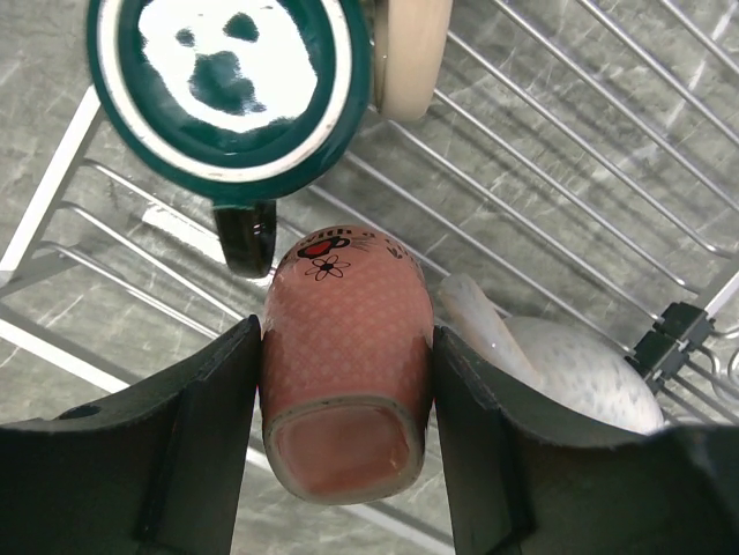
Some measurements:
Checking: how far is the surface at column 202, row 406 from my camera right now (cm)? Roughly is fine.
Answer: approximately 9 cm
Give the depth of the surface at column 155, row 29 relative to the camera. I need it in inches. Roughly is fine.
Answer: approximately 5 in
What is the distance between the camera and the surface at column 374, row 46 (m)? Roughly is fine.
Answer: approximately 0.14 m
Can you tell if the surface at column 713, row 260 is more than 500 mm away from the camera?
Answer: no
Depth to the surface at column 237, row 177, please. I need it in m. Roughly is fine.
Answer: approximately 0.14 m
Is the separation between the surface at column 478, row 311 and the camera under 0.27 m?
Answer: yes
